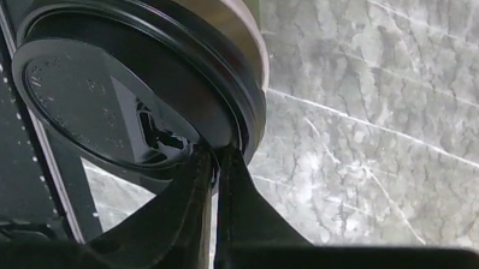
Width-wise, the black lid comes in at 8.1 centimetres.
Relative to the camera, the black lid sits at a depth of 12.9 centimetres.
